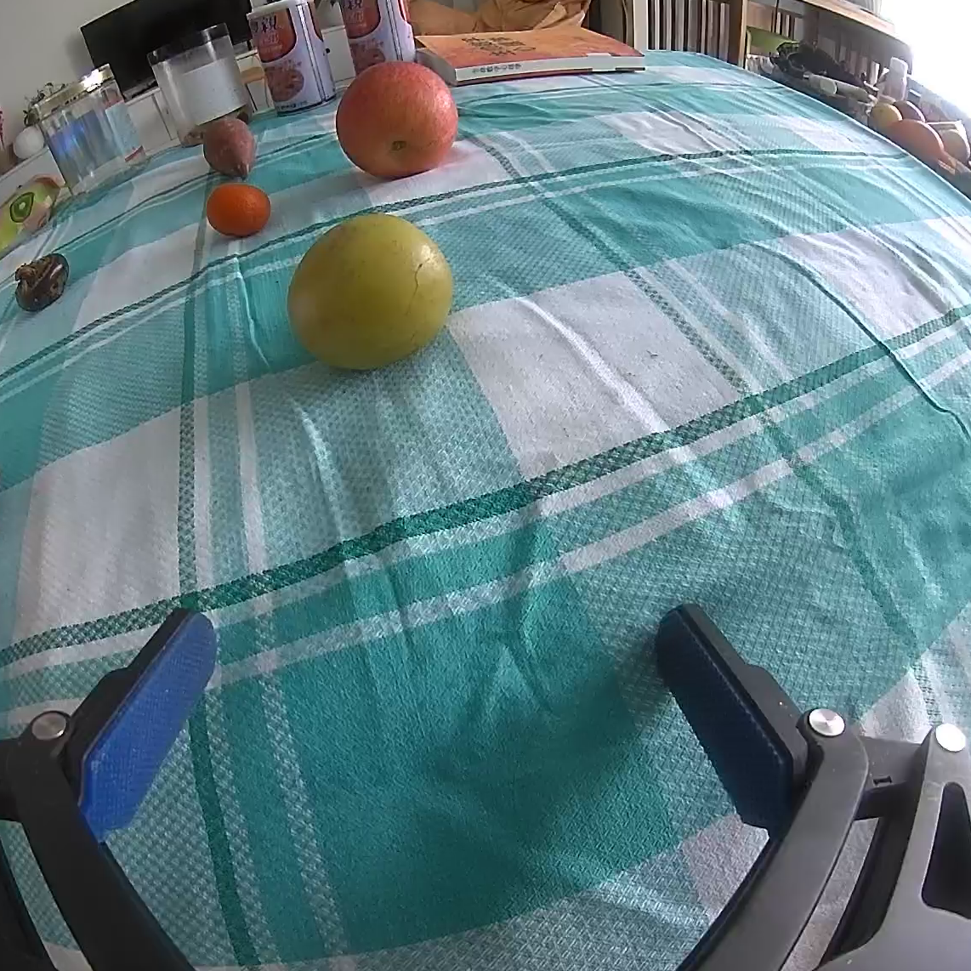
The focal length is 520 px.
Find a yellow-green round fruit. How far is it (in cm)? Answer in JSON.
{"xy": [370, 296], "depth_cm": 14.4}
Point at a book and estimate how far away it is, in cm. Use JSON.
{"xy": [464, 58], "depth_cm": 37.8}
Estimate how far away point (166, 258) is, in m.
0.255
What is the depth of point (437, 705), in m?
0.106
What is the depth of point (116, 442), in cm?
17.1
